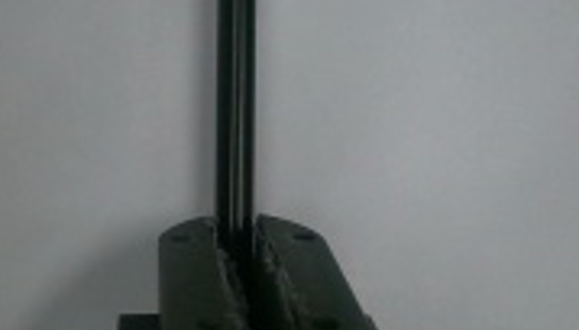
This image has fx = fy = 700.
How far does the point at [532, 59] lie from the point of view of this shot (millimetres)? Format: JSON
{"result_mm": 123}
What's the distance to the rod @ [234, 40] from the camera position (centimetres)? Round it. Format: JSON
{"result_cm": 11}
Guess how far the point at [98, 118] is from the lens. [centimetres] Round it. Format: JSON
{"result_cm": 11}
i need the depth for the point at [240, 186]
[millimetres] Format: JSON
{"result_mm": 107}
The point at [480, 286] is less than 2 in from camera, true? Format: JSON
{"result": false}
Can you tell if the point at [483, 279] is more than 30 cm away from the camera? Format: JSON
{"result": false}
